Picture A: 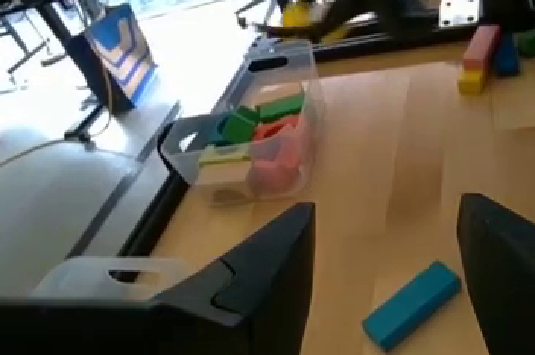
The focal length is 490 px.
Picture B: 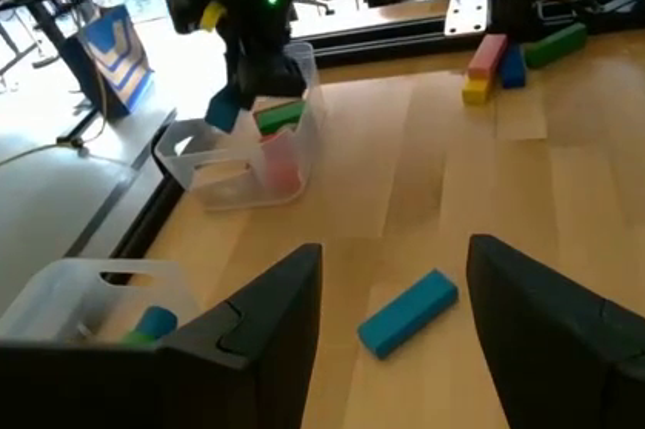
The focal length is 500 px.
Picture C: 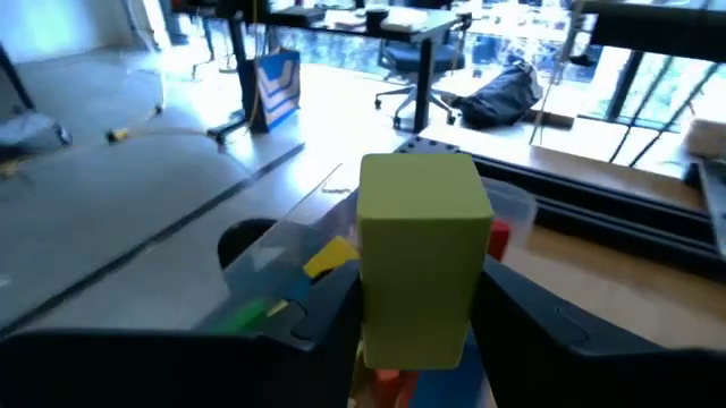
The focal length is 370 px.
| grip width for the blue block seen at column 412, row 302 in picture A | 2.8 centimeters. |
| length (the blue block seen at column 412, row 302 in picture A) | 7.8 centimeters. |
